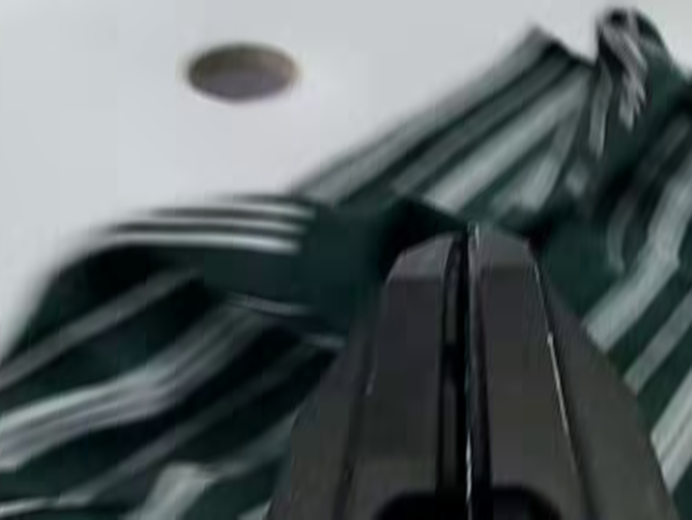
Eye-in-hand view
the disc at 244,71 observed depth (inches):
13.0
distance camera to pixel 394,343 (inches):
2.6
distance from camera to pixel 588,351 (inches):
2.4
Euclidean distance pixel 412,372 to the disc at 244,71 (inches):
11.9
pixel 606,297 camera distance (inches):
8.0
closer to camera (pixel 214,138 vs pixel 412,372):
pixel 412,372
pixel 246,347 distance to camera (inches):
7.4
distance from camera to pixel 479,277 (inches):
2.9
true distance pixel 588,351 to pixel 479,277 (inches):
0.7
